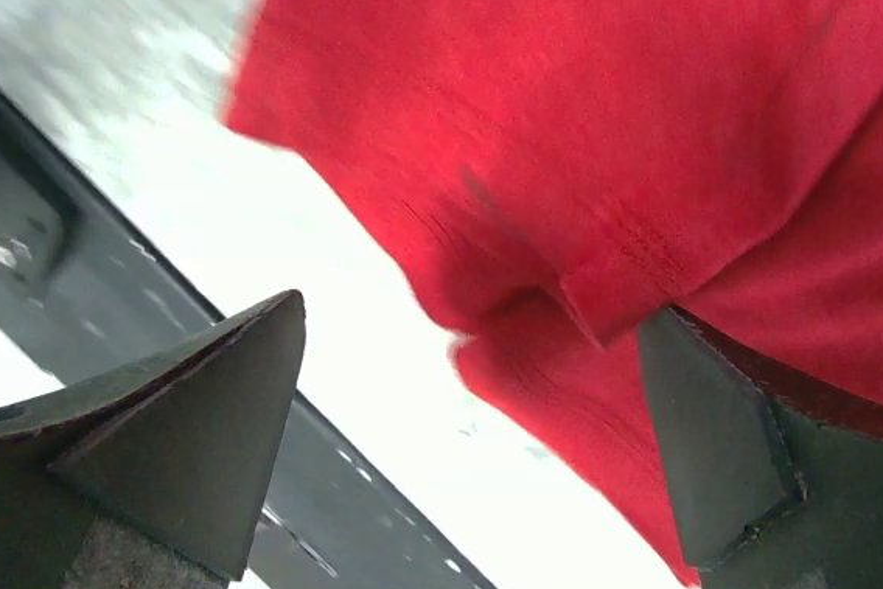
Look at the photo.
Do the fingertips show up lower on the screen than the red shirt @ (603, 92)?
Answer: Yes.
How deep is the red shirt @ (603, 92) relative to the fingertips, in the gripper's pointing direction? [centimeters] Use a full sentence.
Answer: In the pointing direction, the distance still to close between the jaws and the red shirt @ (603, 92) is 4.0 cm.
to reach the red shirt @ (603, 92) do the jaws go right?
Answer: Yes.
